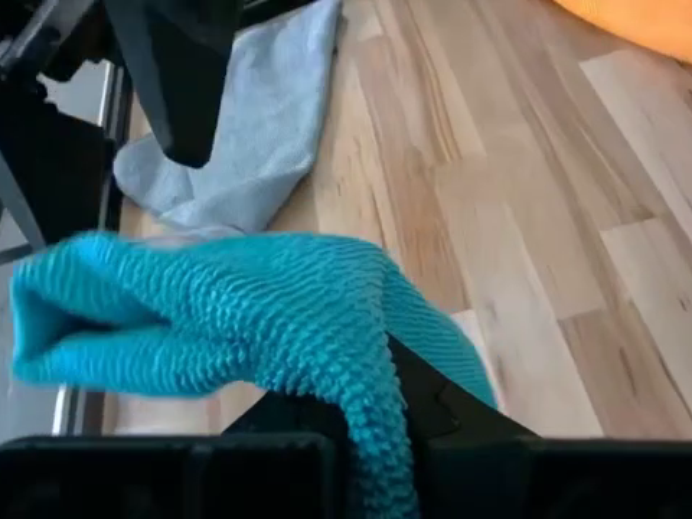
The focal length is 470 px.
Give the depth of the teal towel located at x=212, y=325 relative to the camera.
It's roughly 8.2 centimetres from the lens.
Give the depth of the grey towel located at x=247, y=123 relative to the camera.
It's roughly 42.4 centimetres from the lens.
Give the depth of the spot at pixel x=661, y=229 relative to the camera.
It's roughly 29.6 centimetres from the lens.
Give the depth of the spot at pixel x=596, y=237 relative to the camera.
It's roughly 30.3 centimetres from the lens.
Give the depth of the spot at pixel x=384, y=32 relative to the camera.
It's roughly 44.5 centimetres from the lens.
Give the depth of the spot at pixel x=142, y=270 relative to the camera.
It's roughly 8.7 centimetres from the lens.
